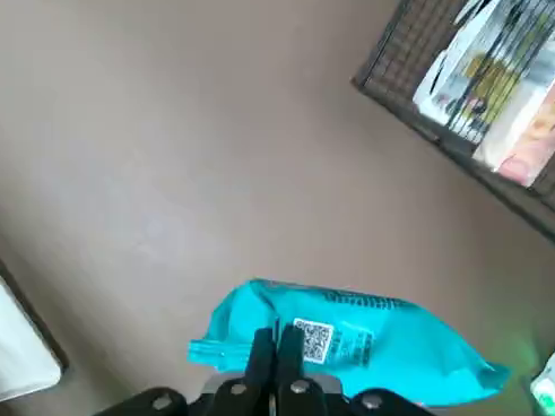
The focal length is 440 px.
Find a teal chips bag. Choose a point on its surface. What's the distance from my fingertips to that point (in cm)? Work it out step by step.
Where the fingertips would meet: at (281, 349), depth ≈ 15.6 cm
Teal chips bag: at (372, 338), depth ≈ 16.3 cm
Forward = object depth - fingertip depth = 16.3 - 15.6 = 0.7 cm
Right of the fingertips ≈ 3.3 cm
Down from the fingertips ≈ -0.2 cm
Distance = sqrt(forward^2 + right^2 + down^2) = sqrt(0.7^2 + 3.3^2 + (-0.2)^2) = 3.4 cm
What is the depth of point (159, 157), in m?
0.56
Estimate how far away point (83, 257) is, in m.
0.61
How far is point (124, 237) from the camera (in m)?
0.60
